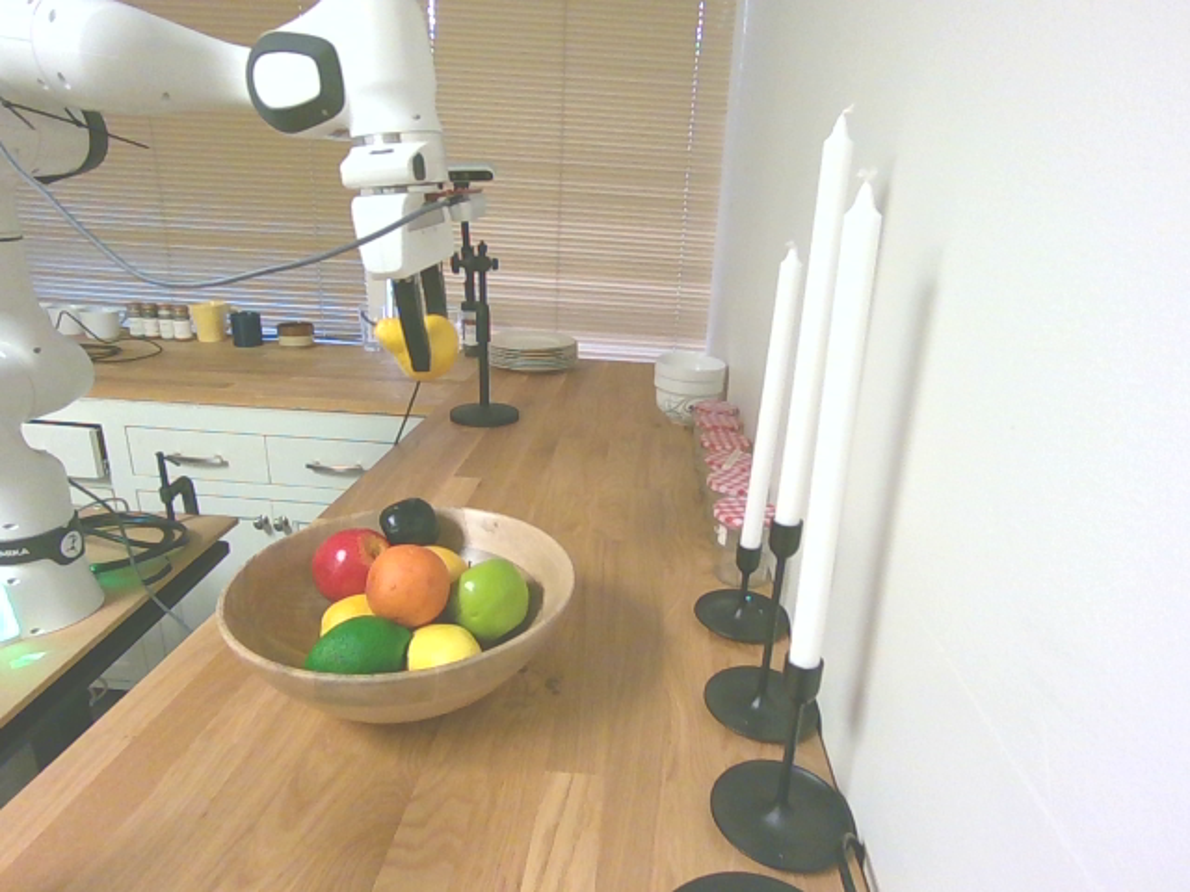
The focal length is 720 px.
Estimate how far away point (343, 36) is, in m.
0.64
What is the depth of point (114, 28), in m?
0.70
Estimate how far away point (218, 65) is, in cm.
77.4
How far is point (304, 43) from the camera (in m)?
0.64
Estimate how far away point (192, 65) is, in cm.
75.8
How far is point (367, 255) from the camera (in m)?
0.64
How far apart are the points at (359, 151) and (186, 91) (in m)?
0.26
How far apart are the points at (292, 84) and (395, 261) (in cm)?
18.7
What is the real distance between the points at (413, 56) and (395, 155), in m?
0.09
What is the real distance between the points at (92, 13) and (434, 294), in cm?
40.8
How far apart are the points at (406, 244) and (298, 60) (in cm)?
18.3
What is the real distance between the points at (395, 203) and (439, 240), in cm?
13.1
